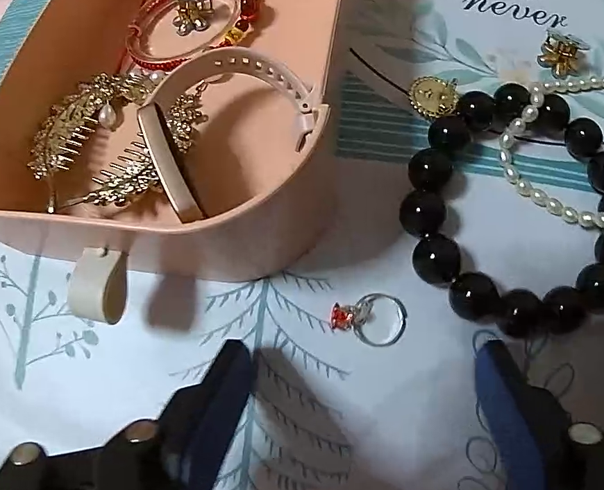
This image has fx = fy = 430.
Operator: depth from camera for the spot at (337,165)
Robot: roughly 14.6 centimetres
Operator: Find the distance between the spot at (329,448) and the camera.
Robot: roughly 11.9 centimetres
Operator: What is the distance between the camera and the spot at (364,382)?
Robot: roughly 12.3 centimetres
Operator: Need depth of the spot at (416,320) from the camera.
Robot: roughly 12.7 centimetres
